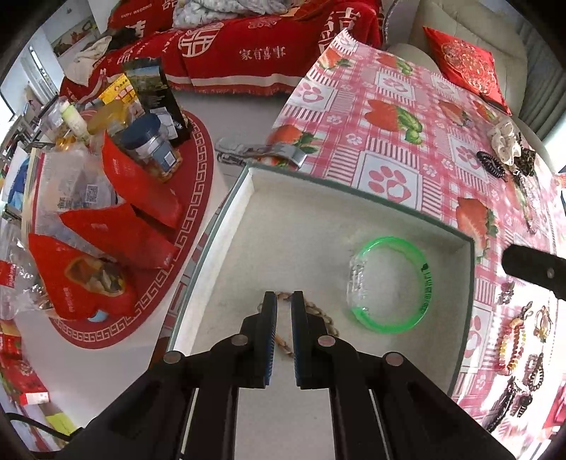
How far away does the round red mat at (188, 219) sit from the point where this was shot?
About 407 millimetres.
Any open white tray in view?
Yes
